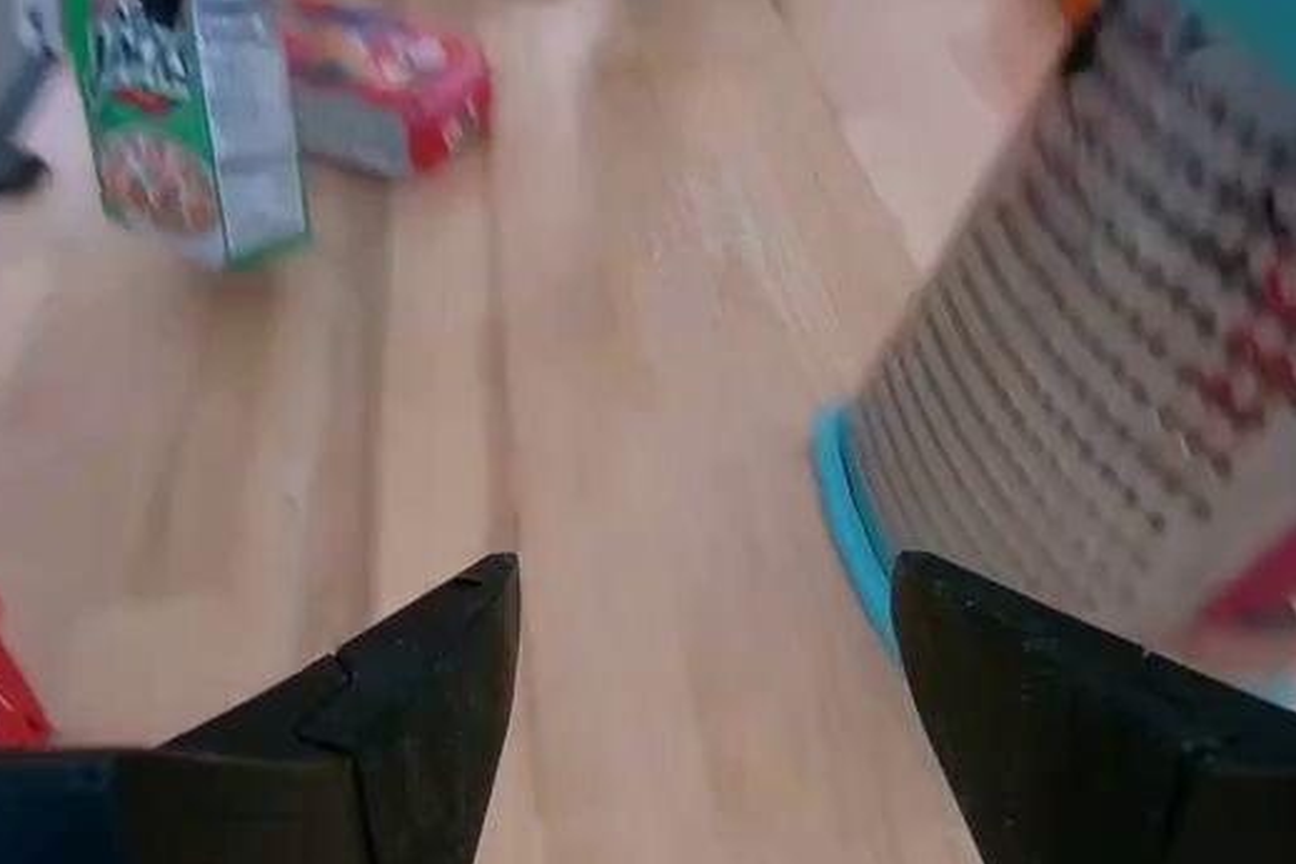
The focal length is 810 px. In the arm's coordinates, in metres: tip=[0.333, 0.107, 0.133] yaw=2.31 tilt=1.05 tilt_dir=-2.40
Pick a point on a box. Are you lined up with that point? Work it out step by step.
Box: at (176, 53)
Going straight down, the gripper lands at: (664, 841)
Offset right in the picture: about -0.159 m
Offset up in the picture: about 0.213 m
Picture right, in the arm's axes = (cos(yaw), sin(yaw)) = (cos(2.31), sin(2.31)) = (-0.674, 0.739)
Picture up, in the arm's axes = (-sin(yaw), cos(yaw)) = (-0.739, -0.674)
Move = offset right * picture right + offset up * picture up = -0.159 * (-0.674, 0.739) + 0.213 * (-0.739, -0.674) = (-0.050, -0.261) m
Target = tip + move = (0.333, 0.107) + (-0.050, -0.261) = (0.283, -0.154) m
Length of the move = sqrt((-0.050)^2 + (-0.261)^2) = 0.266 m
Lined up (within 0.02 m)? 0.266 >= 0.02, so no
